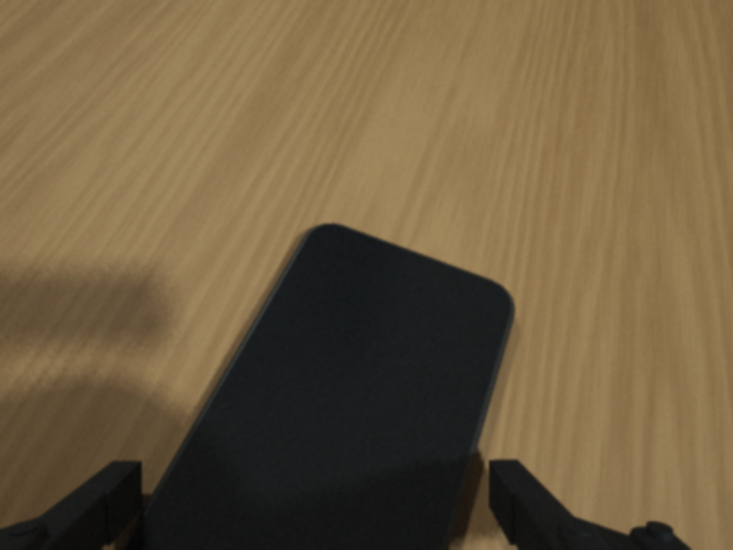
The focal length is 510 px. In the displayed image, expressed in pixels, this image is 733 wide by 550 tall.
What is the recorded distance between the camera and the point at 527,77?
24.7cm

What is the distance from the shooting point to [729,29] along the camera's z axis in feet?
0.914

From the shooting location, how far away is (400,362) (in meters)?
0.158

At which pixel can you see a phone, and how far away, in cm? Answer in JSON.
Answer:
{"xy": [341, 408], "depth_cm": 14.9}

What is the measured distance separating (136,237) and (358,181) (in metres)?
0.087

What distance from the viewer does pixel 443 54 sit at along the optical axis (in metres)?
0.252

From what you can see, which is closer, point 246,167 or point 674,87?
point 246,167

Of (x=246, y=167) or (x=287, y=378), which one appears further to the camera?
(x=246, y=167)

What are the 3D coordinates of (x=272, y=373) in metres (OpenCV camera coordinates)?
(-0.029, 0.030, 0.153)

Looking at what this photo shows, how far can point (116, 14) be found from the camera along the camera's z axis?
0.828 feet

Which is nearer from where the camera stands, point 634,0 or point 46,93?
point 46,93

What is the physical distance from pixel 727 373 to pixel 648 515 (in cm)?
5.8

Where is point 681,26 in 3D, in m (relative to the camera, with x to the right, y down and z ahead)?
(0.165, -0.131, 0.277)

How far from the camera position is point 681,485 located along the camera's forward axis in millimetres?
153

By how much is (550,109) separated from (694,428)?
14.4cm

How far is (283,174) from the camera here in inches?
8.06

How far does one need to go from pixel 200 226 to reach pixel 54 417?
0.079m

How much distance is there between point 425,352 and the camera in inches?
6.30
